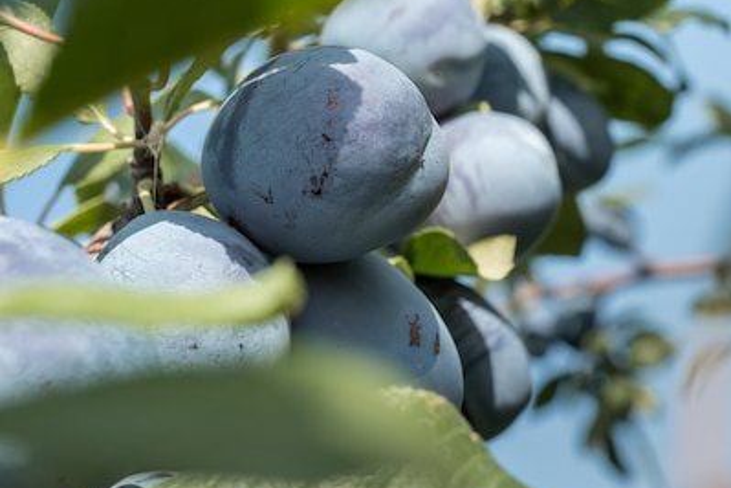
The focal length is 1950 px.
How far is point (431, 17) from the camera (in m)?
0.426
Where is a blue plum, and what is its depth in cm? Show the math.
Location: (325, 155)
Edge pixels: (202, 164), (444, 145)
Apparent size = sqrt((444 - 202)^2 + (164 - 145)^2) = 243 px
True size ≈ 4.2 cm
Distance from the camera = focal length * true size / apparent size = 1950 * 4.2 / 243 = 33.7 cm
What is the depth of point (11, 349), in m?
0.283
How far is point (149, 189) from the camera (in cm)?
36.6
